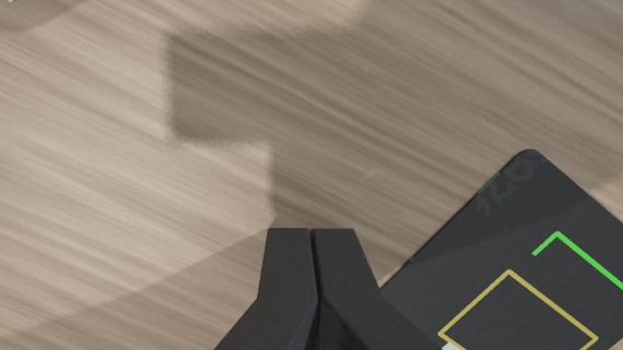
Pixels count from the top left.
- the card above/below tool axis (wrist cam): Down 0.5 centimeters
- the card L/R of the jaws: Right
